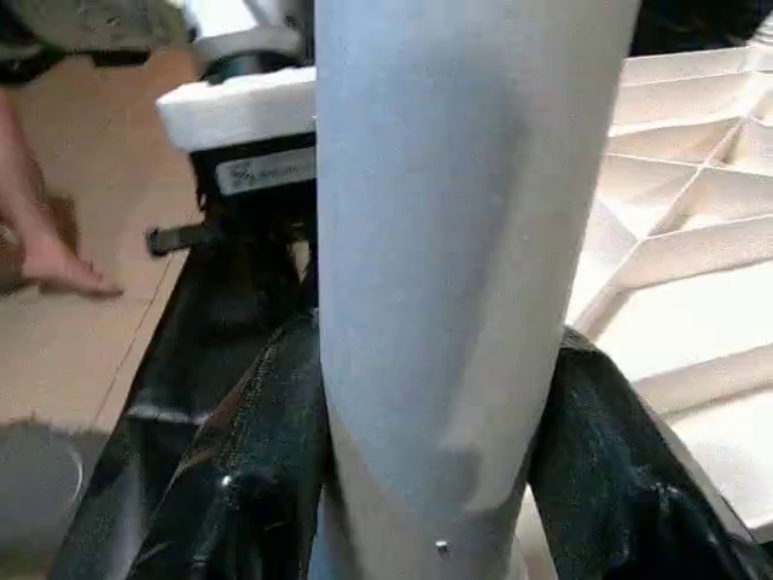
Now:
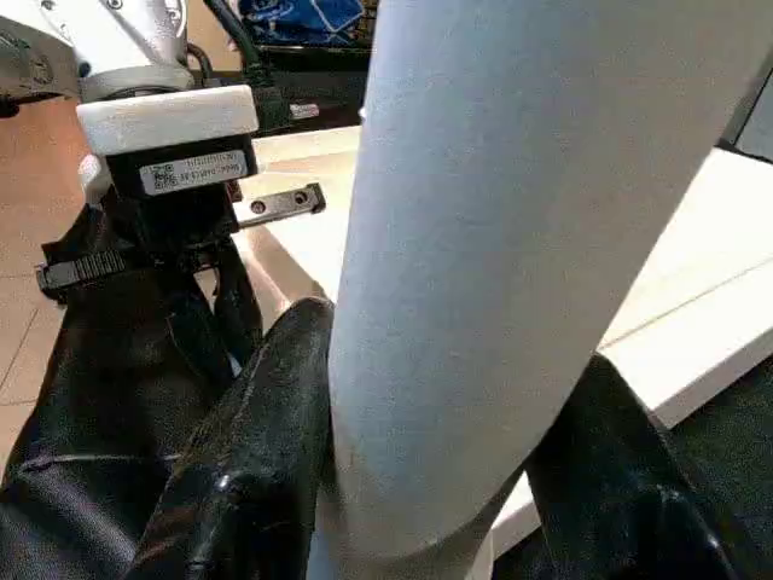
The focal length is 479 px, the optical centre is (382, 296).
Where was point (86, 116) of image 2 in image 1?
[167, 112]
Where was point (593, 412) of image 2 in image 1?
on the gripper
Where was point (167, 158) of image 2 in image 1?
[247, 155]
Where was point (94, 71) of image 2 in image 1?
[201, 37]
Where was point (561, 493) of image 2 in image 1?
on the gripper
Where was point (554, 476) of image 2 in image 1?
on the gripper
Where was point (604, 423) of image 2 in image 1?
on the gripper
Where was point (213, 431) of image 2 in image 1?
on the gripper
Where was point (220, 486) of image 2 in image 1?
on the gripper
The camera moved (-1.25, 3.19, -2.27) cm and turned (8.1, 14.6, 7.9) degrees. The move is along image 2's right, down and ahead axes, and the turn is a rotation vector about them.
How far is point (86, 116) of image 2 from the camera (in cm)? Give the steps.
Same point in image 1: (167, 112)
Lens distortion: small
Without the rotation = (167, 112) rotated by (-8.1, -14.6, -7.9) degrees = (-12, 206)
Disparity in x = -12 - 86 = -98 px
Pixels from centre = -12 - 382 = -394 px
Depth = (focal length * move right - pixels from centre * move ahead) / disparity = (479 * (-1.25) - (-394) * (-2.27)) / (-98) = (-598.75 - 894.38) / (-98) = -1493.13 / (-98) = 15.2 cm
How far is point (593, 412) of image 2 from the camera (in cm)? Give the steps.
Same point in image 1: it moves with the camera, so can't triangulate
Estimated depth ~ 6.7 cm
